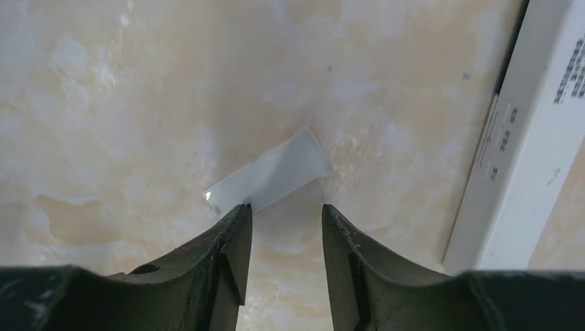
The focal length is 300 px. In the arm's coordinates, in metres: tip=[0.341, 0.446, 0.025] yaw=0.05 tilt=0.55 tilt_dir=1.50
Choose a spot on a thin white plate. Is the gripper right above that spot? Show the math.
Thin white plate: at (295, 163)
Where the gripper would land: (284, 204)
Error right in the image ≈ 0.005 m
Error up in the image ≈ 0.023 m
Image right, in the arm's axes = (cos(yaw), sin(yaw)) = (cos(0.05), sin(0.05)) = (0.999, 0.050)
Image up, in the arm's axes = (-sin(yaw), cos(yaw)) = (-0.050, 0.999)
Move = error right × image right + error up × image up = 0.005 × (0.999, 0.050) + 0.023 × (-0.050, 0.999) = (0.004, 0.023) m
Target = tip + move = (0.341, 0.446) + (0.004, 0.023) = (0.345, 0.469) m
Length of the move = √(0.004² + 0.023²) = 0.023 m
Lined up (within 0.02 m)? 0.023 ≥ 0.02, so no
